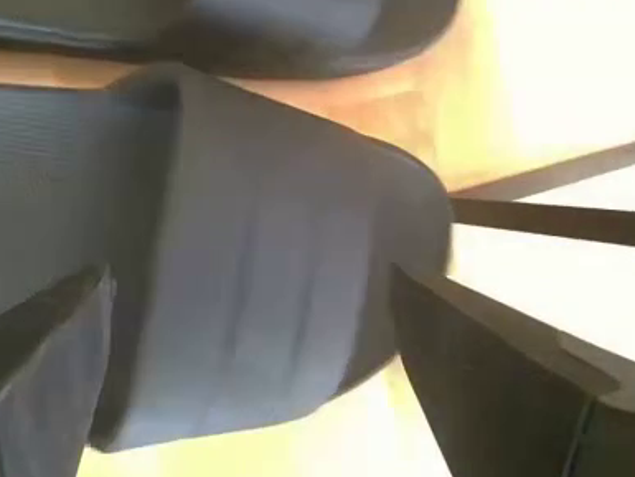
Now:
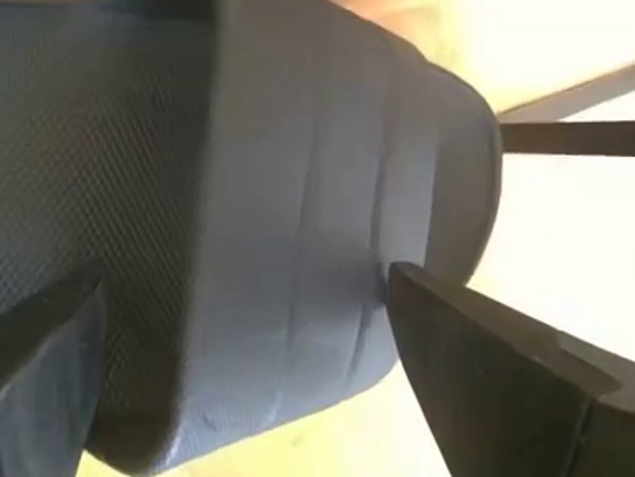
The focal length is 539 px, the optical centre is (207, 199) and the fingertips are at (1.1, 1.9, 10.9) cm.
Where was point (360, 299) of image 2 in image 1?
[295, 329]
